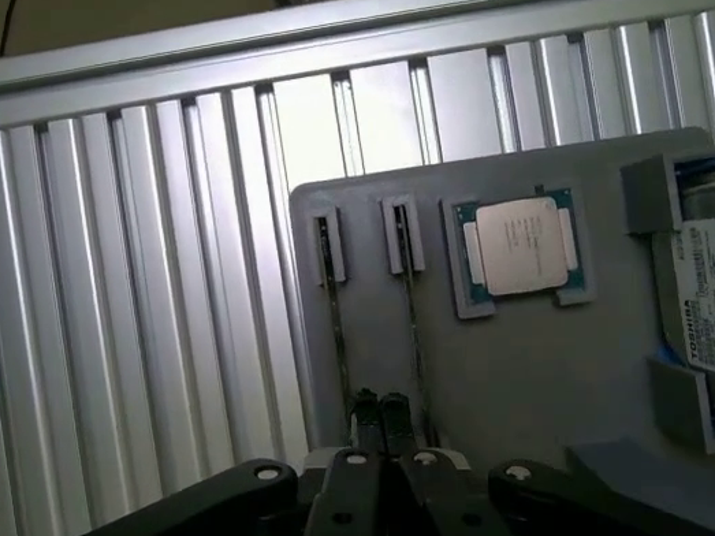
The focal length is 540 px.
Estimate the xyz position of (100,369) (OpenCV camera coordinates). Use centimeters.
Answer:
(-13.3, 5.3, 27.3)

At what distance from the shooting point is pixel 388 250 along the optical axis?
246 mm

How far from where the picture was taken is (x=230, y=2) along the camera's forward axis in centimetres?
108.7

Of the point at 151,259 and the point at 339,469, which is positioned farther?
the point at 151,259

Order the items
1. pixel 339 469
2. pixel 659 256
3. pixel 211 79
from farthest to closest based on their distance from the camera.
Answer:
pixel 211 79 > pixel 659 256 > pixel 339 469

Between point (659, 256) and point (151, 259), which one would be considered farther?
point (151, 259)

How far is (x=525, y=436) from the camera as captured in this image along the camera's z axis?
26.4 cm

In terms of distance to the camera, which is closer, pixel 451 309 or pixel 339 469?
pixel 339 469

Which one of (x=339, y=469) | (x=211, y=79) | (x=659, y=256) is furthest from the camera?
(x=211, y=79)

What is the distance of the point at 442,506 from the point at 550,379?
0.633 ft

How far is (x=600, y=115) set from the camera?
269 millimetres

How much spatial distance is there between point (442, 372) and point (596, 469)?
0.252 ft

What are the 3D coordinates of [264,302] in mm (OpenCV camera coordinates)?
(-47, 18, 272)

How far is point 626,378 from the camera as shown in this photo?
0.864 ft

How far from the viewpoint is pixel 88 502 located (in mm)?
273

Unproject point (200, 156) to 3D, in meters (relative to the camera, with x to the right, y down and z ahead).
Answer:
(-0.082, -0.058, 0.274)

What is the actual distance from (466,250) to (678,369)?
0.339 feet

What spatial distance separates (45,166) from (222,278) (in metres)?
0.114

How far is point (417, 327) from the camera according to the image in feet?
0.858

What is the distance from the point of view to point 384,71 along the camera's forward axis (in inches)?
10.64

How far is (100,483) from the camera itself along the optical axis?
273 millimetres

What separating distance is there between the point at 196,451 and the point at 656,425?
0.742 feet
